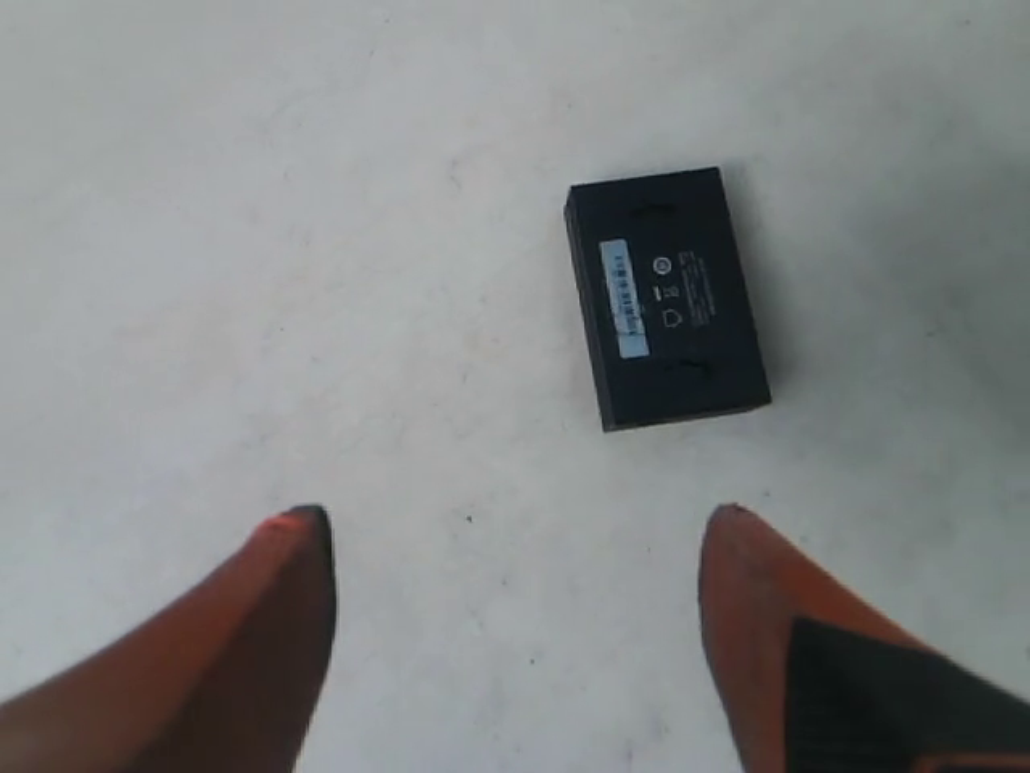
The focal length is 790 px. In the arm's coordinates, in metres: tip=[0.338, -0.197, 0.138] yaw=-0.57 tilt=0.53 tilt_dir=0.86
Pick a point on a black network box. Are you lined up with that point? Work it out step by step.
Black network box: pixel (660, 277)
Where the gripper would land: (481, 519)
Gap right in the picture: about 0.057 m
Gap up in the picture: about 0.079 m
Picture right, in the arm's axes = (cos(yaw), sin(yaw)) = (cos(-0.57), sin(-0.57)) = (0.842, -0.540)
Picture up, in the arm's axes = (-sin(yaw), cos(yaw)) = (0.540, 0.842)
Move = gap right * picture right + gap up * picture up = 0.057 * (0.842, -0.540) + 0.079 * (0.540, 0.842) = (0.091, 0.036) m
Target = tip + move = (0.338, -0.197) + (0.091, 0.036) = (0.429, -0.161) m
Distance to move = sqrt(0.091^2 + 0.036^2) = 0.098 m
Lined up (within 0.02 m)? 0.098 >= 0.02, so no
